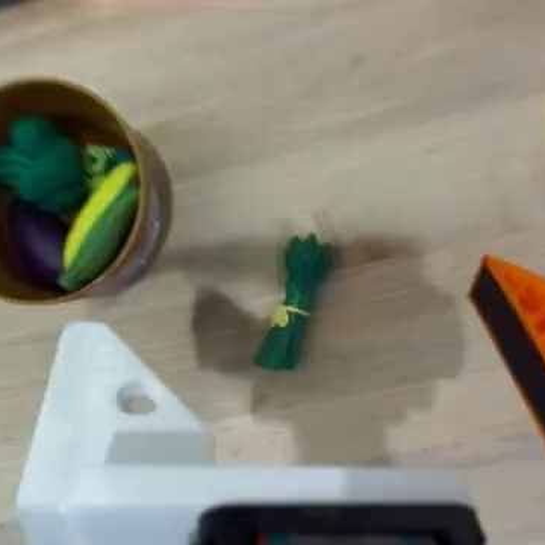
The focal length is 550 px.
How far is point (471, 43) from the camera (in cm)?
42.5
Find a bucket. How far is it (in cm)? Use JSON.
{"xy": [50, 188], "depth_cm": 37.6}
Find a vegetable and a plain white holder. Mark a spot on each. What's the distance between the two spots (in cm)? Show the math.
Vegetable: at (292, 305), depth ≈ 39.6 cm
Plain white holder: at (100, 441), depth ≈ 11.9 cm
Gap across the image ≈ 8.5 cm
Depth gap = 39.6 − 11.9 = 27.7 cm
Distance = √(gap across the image² + depth gap²) = √(8.5² + 27.7²) = 29.0 cm
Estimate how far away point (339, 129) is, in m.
0.430
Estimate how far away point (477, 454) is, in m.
0.386
